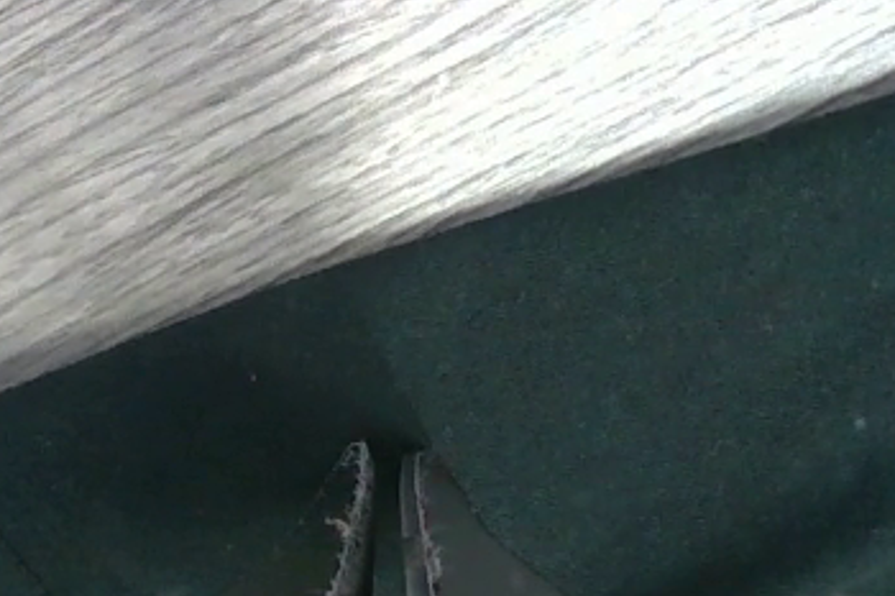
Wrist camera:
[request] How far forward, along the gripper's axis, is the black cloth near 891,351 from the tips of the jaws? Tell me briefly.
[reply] The black cloth near 891,351: 1.3 centimetres.
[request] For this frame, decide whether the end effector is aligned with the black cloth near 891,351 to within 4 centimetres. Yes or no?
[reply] no
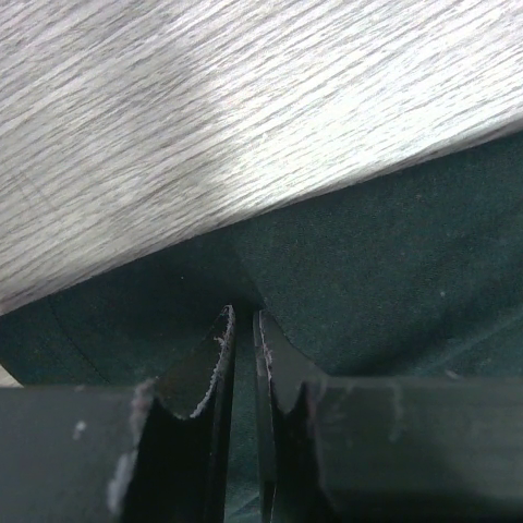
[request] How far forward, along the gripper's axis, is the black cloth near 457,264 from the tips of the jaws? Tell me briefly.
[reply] The black cloth near 457,264: 1.3 centimetres.
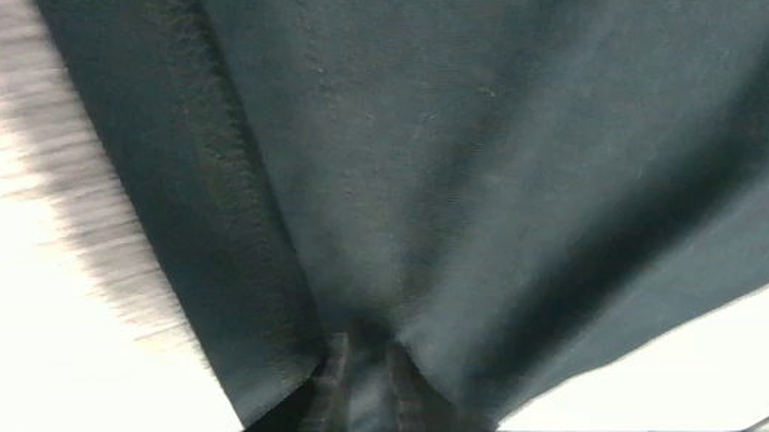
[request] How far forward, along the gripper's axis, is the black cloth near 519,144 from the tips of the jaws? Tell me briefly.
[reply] The black cloth near 519,144: 2.7 centimetres.
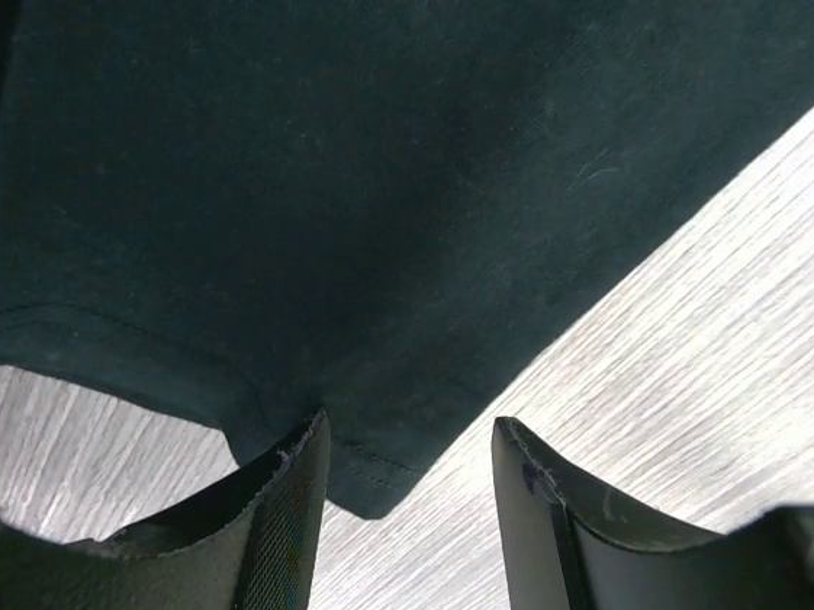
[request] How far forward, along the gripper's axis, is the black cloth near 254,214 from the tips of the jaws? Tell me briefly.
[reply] The black cloth near 254,214: 2.1 centimetres.
